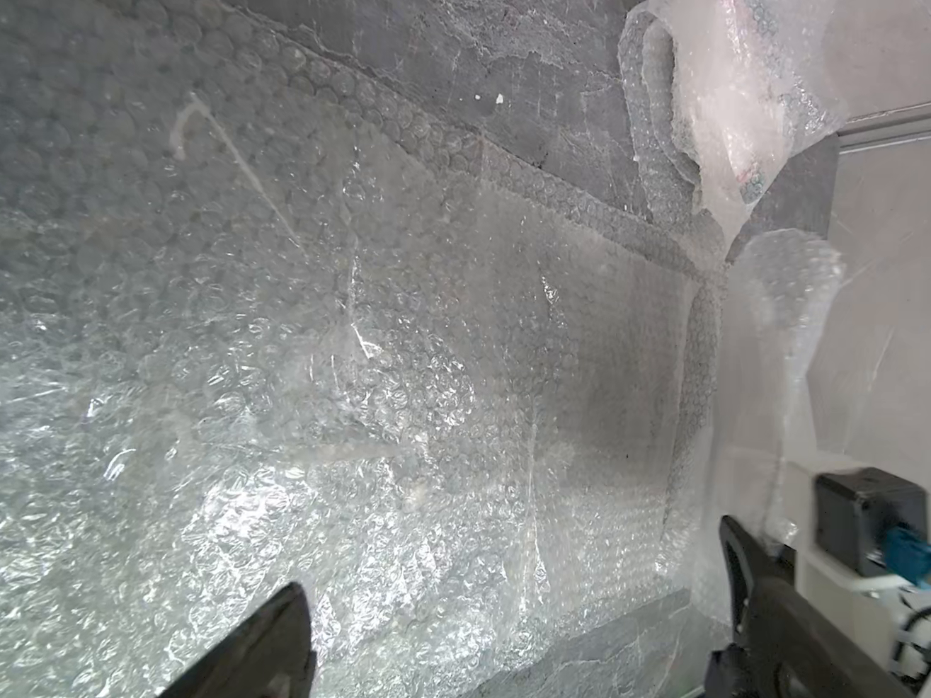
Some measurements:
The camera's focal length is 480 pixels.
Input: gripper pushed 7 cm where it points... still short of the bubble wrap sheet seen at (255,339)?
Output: yep
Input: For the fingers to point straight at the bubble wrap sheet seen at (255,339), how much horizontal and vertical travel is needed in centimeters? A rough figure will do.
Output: It needs 11 cm to the left and 0 cm up.
